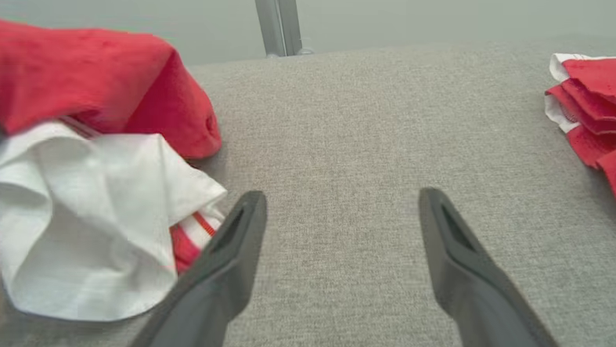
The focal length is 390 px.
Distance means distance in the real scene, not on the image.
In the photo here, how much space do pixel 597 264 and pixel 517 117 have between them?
0.398 ft

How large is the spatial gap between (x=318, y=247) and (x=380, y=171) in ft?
0.217

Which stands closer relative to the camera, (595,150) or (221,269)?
(221,269)

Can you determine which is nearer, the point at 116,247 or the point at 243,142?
the point at 116,247

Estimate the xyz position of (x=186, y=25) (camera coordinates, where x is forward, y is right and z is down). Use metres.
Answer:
(0.674, -0.210, -0.257)

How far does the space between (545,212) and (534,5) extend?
24.54 inches

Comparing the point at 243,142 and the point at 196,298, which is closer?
the point at 196,298

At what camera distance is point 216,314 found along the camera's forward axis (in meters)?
0.076

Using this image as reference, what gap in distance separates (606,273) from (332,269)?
125 mm

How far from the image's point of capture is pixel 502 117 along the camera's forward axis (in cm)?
26.3

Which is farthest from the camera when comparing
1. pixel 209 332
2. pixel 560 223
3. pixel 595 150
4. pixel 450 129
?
pixel 450 129

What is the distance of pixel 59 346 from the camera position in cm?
17.0

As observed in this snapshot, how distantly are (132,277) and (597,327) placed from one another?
7.80 inches

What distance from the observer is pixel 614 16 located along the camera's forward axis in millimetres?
664

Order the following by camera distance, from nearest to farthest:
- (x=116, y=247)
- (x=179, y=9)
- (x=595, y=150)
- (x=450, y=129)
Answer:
(x=116, y=247)
(x=595, y=150)
(x=450, y=129)
(x=179, y=9)

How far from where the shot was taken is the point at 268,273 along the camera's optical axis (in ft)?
0.607

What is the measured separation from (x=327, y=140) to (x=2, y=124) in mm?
170

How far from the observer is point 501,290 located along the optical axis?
74mm

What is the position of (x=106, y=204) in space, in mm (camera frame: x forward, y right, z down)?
(155, -79, 12)

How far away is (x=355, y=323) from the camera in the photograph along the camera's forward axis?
6.42 inches

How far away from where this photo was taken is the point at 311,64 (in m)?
0.372

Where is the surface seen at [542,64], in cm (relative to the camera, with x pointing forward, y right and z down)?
(31.9, 20.1, -9.4)

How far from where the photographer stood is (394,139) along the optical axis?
25.3 centimetres
